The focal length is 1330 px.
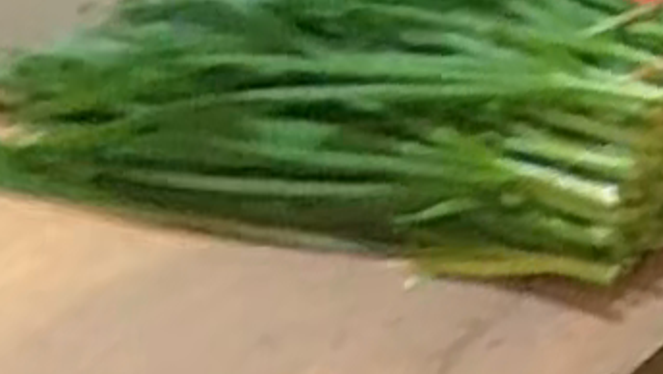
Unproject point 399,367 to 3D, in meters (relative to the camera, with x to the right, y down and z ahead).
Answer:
(0.026, 0.069, 0.504)

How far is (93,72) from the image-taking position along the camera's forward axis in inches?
28.64

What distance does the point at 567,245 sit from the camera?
0.551 metres

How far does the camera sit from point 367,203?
0.583 meters

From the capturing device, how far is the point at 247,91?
635 mm

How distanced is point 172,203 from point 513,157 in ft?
0.531

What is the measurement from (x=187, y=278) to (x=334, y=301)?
6.7 centimetres

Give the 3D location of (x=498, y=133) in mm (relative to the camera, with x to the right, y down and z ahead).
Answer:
(72, -23, 576)

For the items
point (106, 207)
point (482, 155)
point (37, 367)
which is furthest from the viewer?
point (106, 207)

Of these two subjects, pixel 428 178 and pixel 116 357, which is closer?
pixel 116 357

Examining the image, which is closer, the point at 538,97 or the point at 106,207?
the point at 538,97

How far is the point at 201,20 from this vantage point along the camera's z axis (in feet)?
2.337

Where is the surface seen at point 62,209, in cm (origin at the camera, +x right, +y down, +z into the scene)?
(-12.5, 1.1, 63.8)

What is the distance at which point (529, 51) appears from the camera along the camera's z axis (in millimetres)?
598

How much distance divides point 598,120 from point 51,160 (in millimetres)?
271

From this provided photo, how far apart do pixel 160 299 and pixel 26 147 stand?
0.159 m

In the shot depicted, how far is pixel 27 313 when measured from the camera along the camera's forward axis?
55.1 cm

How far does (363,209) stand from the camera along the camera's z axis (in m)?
0.584

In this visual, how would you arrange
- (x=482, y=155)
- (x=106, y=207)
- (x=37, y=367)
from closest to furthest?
(x=37, y=367) → (x=482, y=155) → (x=106, y=207)

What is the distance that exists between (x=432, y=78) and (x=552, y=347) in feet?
0.481

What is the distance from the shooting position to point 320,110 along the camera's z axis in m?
0.613

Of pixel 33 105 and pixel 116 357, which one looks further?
pixel 33 105

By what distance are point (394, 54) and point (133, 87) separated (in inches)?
5.81
